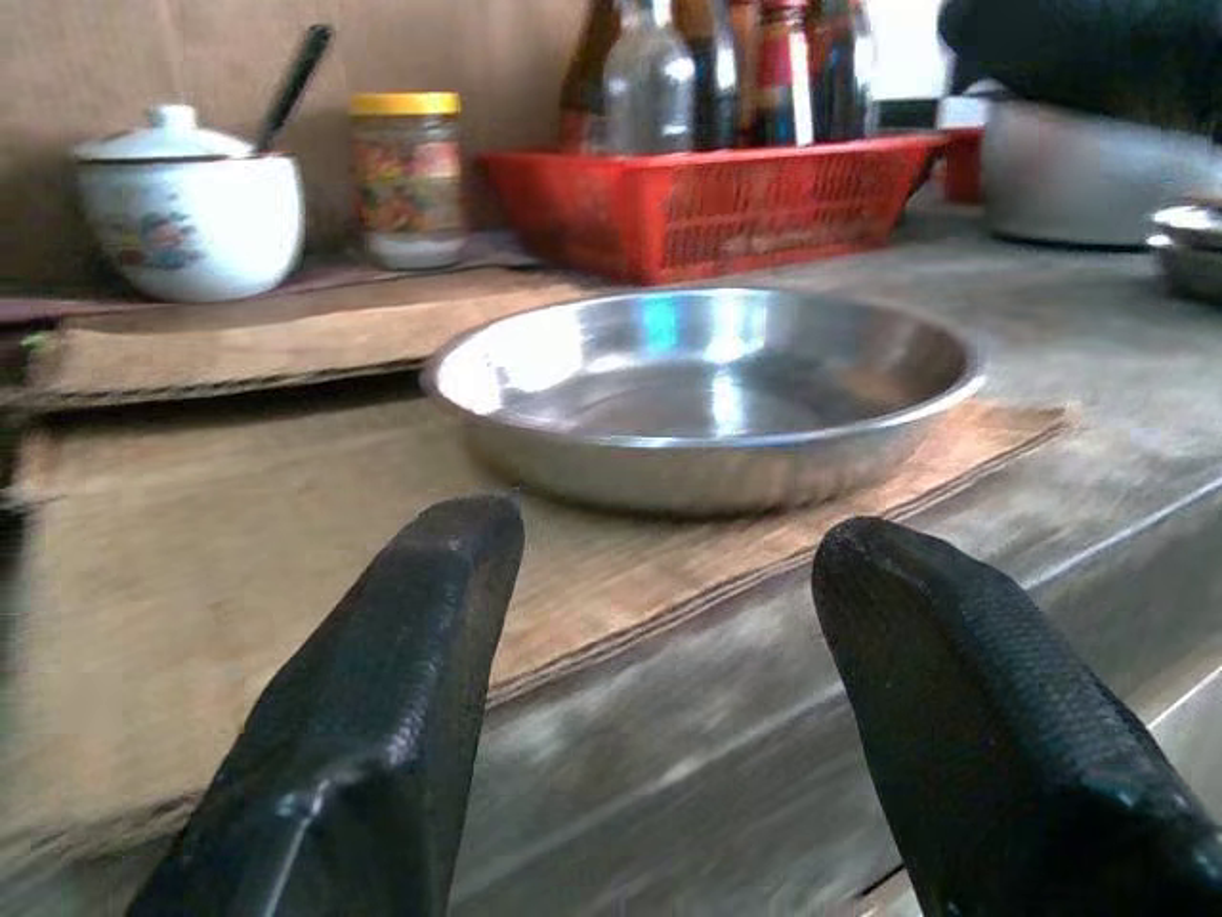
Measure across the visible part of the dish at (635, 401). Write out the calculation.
Physical size ≈ 13.7 cm
Opposite edges: (436, 401), (961, 401)
Apparent size = 961 − 436 = 525 px
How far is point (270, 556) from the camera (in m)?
0.189
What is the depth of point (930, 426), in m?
0.198
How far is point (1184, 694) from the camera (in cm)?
27.5
